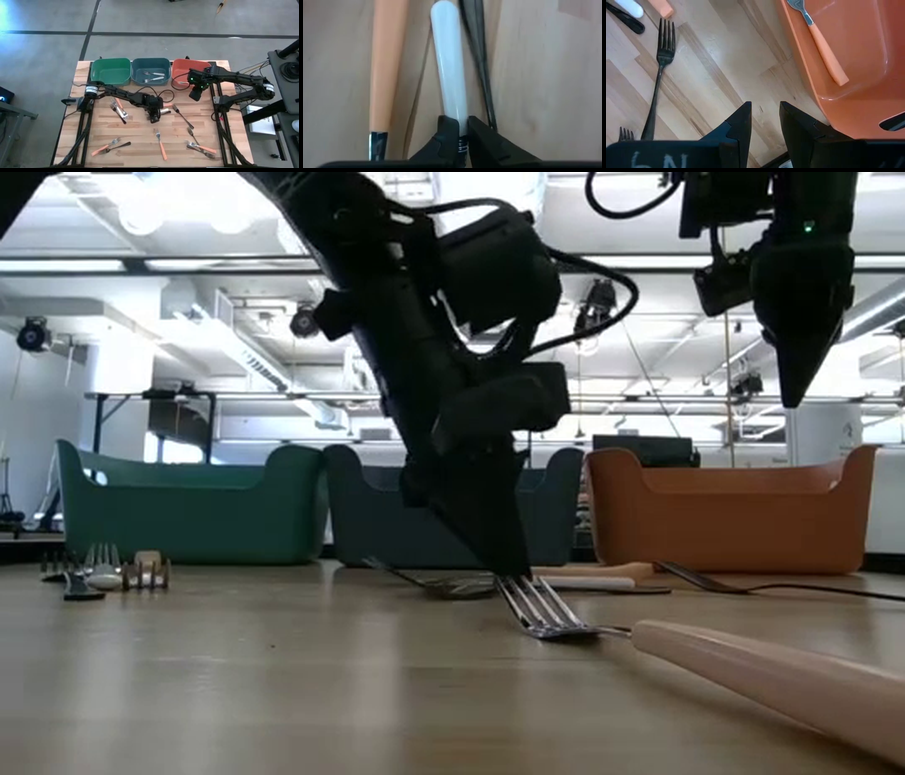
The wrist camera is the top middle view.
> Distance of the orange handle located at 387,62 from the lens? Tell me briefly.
Approximately 9.8 cm.
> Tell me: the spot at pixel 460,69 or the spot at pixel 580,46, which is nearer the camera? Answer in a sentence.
It's the spot at pixel 460,69.
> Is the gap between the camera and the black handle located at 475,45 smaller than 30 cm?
yes
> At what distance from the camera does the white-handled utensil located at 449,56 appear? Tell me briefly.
Around 11.0 cm.
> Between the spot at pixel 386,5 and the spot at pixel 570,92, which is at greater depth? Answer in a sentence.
The spot at pixel 570,92 is further.
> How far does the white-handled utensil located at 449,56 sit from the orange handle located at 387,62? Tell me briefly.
Approximately 3.6 cm.
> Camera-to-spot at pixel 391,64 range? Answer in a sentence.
It's roughly 9.8 cm from the lens.
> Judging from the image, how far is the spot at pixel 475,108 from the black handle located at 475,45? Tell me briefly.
About 4.0 cm apart.
